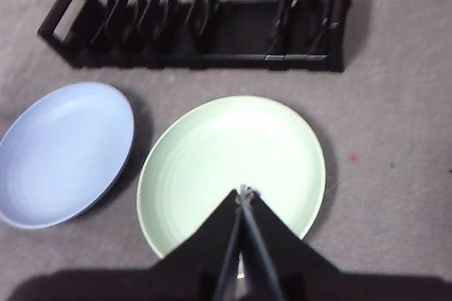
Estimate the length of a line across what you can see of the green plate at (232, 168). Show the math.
Real span ≈ 20.6 cm
Opposite edges: (138, 184), (324, 159)
Apparent span = √((324 − 138)² + (184 − 159)²) = 188 px
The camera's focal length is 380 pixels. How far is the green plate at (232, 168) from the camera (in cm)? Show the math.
Depth = focal length × real span / apparent span = 380 × 20.6 / 188 = 41.6 cm
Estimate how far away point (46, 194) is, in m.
0.470
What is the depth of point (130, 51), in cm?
53.2
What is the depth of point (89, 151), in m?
0.491
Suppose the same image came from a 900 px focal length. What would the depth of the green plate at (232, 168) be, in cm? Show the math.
Depth = focal length × real span / apparent span = 900 × 20.6 / 188 = 98.6 cm
